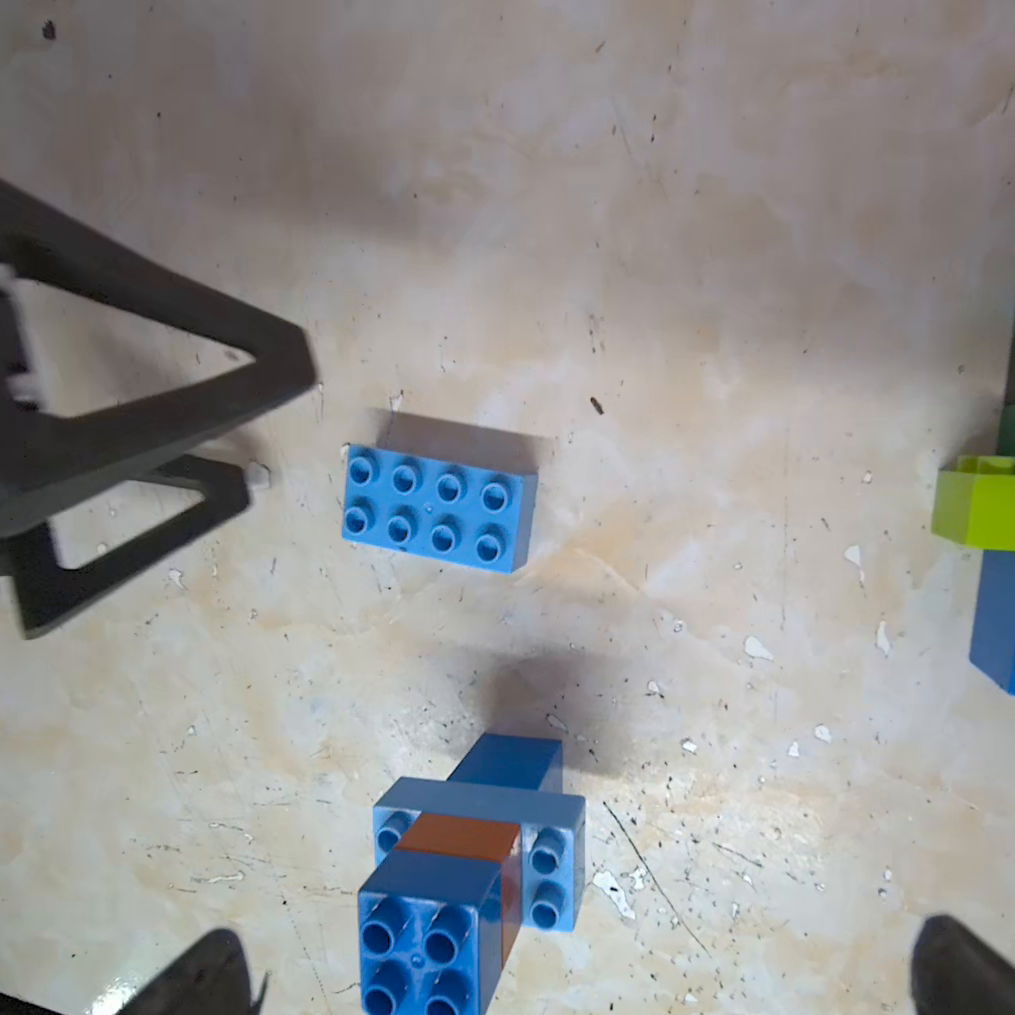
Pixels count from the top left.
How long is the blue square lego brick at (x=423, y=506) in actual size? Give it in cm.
around 7 centimetres
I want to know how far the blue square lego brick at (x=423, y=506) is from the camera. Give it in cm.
around 23 centimetres
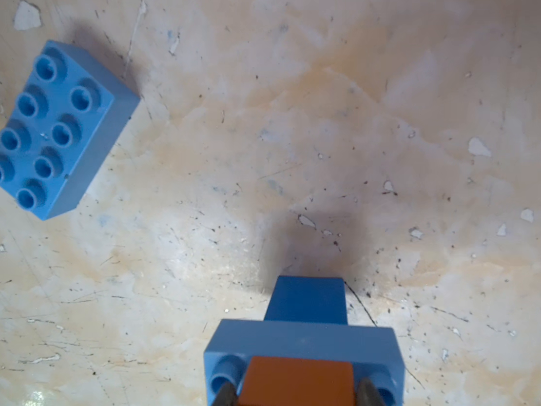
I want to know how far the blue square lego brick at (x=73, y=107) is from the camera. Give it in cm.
around 12 centimetres
